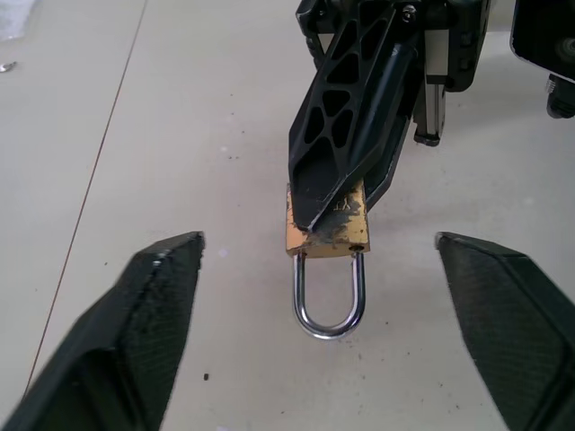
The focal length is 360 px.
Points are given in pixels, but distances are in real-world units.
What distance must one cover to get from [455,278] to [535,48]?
9.5 centimetres

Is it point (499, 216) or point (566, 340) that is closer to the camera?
point (566, 340)

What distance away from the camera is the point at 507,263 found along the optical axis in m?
0.072

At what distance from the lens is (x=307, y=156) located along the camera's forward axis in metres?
0.110

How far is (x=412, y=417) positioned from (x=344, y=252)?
91 millimetres

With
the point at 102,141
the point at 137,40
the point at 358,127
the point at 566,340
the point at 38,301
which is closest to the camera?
the point at 566,340

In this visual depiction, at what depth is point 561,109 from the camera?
0.135 m

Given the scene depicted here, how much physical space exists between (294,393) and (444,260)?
101 millimetres

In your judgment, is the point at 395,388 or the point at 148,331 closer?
the point at 148,331

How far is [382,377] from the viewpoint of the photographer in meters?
0.159

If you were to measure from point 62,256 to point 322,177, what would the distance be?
19.1cm

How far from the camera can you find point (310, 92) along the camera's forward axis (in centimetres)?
11.8

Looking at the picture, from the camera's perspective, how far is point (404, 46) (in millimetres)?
112

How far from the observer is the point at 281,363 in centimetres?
16.6

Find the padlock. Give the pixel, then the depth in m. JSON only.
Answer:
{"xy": [328, 235], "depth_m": 0.102}

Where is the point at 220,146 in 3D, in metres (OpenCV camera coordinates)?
(-0.049, -0.052, 0.262)

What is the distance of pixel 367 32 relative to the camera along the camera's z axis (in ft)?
0.362

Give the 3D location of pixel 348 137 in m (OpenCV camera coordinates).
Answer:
(0.018, -0.023, 0.103)
